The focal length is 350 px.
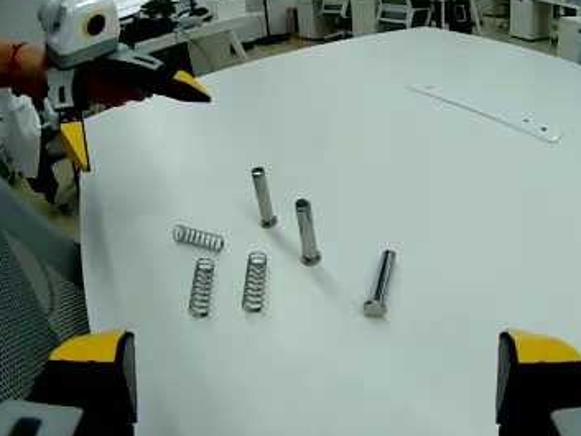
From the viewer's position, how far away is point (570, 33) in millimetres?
1628

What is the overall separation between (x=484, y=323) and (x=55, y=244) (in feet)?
1.349

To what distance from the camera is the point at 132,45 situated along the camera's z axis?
183.6 cm

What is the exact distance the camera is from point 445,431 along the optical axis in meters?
0.161

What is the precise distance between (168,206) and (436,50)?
802 mm

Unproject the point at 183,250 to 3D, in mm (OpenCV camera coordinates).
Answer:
(-101, 33, 318)

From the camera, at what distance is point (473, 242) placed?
0.273 meters

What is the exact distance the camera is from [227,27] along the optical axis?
79.39 inches

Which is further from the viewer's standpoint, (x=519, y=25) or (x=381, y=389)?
(x=519, y=25)

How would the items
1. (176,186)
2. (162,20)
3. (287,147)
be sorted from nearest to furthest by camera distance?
(176,186) < (287,147) < (162,20)

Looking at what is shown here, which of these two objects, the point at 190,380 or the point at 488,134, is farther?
the point at 488,134

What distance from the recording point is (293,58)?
844 millimetres

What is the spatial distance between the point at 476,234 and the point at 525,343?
215 millimetres

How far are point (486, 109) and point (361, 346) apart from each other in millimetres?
450

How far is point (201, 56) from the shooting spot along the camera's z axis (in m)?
2.740

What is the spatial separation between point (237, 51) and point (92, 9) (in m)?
2.141

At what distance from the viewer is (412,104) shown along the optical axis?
1.689 ft

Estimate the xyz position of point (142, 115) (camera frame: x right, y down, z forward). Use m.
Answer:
(-0.309, -0.201, 0.647)

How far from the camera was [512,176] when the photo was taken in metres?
0.332

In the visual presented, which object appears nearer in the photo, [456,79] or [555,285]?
[555,285]

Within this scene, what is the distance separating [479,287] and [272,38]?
5.190 metres

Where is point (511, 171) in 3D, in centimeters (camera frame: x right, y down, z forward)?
(25.4, -4.7, 34.0)

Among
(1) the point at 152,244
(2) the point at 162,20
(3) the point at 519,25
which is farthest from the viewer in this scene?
(3) the point at 519,25
